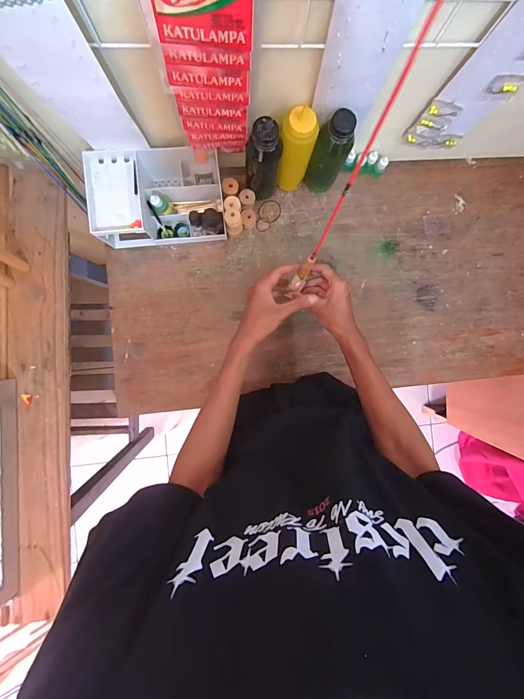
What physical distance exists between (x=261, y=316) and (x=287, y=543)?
29.9cm

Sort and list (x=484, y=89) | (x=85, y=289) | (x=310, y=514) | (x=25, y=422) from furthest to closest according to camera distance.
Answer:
1. (x=85, y=289)
2. (x=25, y=422)
3. (x=484, y=89)
4. (x=310, y=514)

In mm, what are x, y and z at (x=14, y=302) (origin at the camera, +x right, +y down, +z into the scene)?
(-422, -84, 563)

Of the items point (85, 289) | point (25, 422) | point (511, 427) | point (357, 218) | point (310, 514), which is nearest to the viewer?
point (310, 514)

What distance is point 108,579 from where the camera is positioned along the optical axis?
0.292 meters

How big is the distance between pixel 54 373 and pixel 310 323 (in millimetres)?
479

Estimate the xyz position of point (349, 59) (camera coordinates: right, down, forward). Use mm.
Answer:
(115, -376, 380)

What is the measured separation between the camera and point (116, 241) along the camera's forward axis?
2.090 feet

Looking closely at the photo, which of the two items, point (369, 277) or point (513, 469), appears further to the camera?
point (513, 469)

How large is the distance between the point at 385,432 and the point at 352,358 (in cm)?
11.8

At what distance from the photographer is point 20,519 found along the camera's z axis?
58.0 cm

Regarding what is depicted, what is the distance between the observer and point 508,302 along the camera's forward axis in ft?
2.251

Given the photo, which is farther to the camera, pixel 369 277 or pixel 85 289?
pixel 85 289

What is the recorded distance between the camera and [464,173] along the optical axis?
2.156 ft

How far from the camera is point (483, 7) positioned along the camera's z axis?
0.325m

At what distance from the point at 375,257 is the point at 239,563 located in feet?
1.980

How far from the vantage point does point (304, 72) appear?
1.377 feet

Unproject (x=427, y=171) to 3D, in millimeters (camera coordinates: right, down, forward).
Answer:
(365, -394, 653)

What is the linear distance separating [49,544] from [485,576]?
25.45 inches

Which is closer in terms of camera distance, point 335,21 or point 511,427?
point 335,21

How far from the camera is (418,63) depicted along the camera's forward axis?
1.417 feet

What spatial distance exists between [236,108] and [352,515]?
53.0cm

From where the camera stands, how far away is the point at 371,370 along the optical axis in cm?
48.8
